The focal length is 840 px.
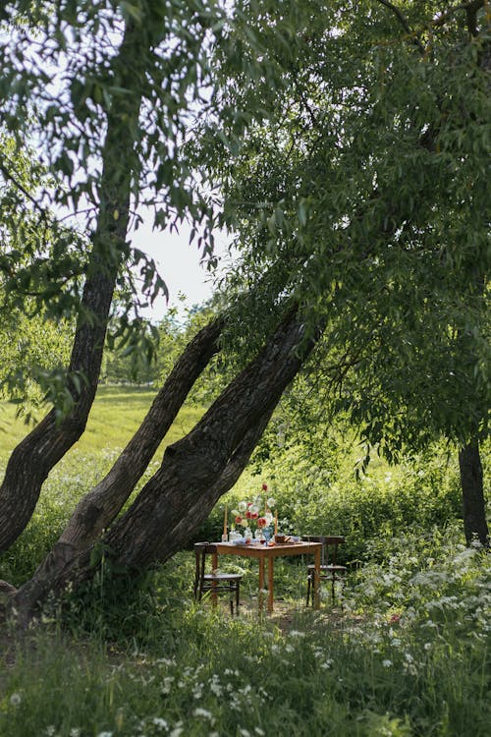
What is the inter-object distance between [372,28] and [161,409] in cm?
421

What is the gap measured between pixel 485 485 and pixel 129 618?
24.0 ft

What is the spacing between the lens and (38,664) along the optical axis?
15.0 feet

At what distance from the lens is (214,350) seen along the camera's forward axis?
849 centimetres

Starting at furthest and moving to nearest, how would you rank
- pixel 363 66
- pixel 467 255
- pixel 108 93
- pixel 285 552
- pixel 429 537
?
pixel 429 537, pixel 285 552, pixel 363 66, pixel 467 255, pixel 108 93

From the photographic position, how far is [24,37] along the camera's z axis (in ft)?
12.0

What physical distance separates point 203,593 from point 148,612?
2569 mm

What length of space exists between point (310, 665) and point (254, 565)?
7.86 meters

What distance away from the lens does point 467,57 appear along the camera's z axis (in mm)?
5504

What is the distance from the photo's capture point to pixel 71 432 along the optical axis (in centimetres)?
862

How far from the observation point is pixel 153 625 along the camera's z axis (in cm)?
697

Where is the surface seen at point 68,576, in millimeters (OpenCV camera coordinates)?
(-1539, 1803, 7285)

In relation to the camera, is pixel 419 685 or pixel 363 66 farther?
pixel 363 66

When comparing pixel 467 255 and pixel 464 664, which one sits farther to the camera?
pixel 467 255

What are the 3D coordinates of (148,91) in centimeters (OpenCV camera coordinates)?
(-42, -120, 365)

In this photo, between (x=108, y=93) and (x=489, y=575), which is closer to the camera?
(x=108, y=93)

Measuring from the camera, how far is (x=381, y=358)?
5965 mm

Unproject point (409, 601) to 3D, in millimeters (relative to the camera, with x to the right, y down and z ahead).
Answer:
(1636, 2334, 8398)

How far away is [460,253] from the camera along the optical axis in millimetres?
5242

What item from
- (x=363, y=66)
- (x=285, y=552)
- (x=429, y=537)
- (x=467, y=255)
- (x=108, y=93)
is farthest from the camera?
(x=429, y=537)

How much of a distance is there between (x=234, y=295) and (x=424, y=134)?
90.4 inches

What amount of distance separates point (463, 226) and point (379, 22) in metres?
3.36

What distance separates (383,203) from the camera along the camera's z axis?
17.7ft
